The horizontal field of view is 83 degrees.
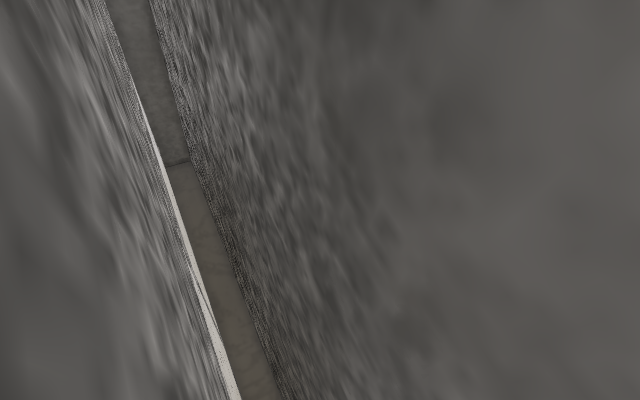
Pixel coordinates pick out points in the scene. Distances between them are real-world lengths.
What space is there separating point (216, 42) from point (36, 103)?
0.455m

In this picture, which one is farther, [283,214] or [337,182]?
[283,214]

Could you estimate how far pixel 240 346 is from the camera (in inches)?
59.13

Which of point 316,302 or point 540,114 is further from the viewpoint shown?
point 316,302

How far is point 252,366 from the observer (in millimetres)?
1464

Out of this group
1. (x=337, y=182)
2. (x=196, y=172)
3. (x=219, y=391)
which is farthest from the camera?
(x=196, y=172)

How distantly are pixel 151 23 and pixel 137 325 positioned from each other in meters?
1.537

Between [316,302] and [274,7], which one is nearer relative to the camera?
[274,7]

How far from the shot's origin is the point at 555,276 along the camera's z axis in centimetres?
13.0

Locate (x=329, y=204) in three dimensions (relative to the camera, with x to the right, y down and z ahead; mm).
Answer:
(8, 4, 310)

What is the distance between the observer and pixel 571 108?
0.107 meters

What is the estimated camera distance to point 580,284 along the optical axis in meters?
0.122

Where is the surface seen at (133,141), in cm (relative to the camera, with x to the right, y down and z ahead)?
(-21.4, -6.7, 41.6)

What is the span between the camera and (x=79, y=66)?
210 mm

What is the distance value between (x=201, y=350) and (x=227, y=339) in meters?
1.246

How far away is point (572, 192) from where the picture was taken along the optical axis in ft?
0.377

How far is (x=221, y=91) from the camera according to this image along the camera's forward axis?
0.592 m

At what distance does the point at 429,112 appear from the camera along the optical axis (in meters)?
0.163

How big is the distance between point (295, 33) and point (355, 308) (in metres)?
0.236

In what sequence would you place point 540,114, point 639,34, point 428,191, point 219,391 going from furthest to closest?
point 219,391, point 428,191, point 540,114, point 639,34

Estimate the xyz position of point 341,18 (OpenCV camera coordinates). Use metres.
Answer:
(0.012, -0.102, 0.204)

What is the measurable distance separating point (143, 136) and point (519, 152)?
28.05 inches
